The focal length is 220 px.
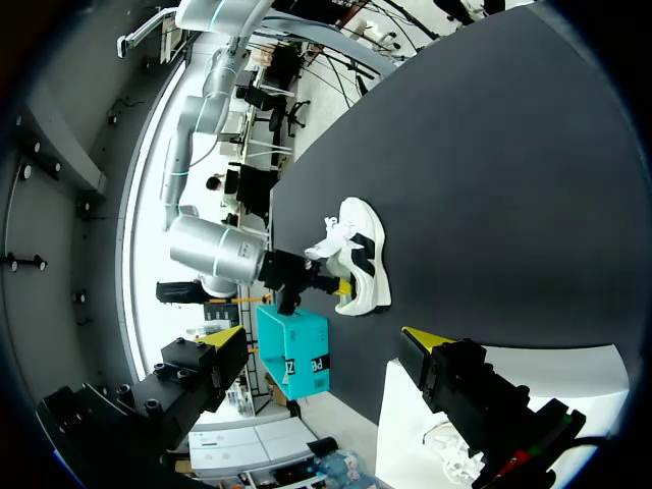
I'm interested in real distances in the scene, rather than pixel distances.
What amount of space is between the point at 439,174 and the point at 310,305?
2.117 feet

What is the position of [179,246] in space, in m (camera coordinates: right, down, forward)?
(-0.260, -0.007, 0.326)

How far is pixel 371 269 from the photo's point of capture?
45.3 centimetres

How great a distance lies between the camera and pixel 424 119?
0.37 metres

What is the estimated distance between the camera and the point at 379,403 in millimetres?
459

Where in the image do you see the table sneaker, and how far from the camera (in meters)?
[362,261], 0.453 meters

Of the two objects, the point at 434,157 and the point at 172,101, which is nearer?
the point at 434,157

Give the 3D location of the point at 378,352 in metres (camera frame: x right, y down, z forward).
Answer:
(0.138, 0.260, 0.487)

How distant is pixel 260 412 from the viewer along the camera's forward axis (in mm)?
2713

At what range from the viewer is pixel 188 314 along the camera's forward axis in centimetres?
281.2

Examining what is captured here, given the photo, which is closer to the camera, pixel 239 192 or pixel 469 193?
pixel 469 193

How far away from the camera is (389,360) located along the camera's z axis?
0.45 meters

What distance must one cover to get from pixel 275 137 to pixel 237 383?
445.5 cm

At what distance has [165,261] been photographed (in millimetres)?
2709

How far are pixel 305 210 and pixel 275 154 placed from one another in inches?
134.30

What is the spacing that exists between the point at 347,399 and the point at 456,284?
0.52 meters

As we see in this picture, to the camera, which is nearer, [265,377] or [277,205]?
[277,205]

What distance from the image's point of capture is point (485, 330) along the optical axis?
26.6 cm
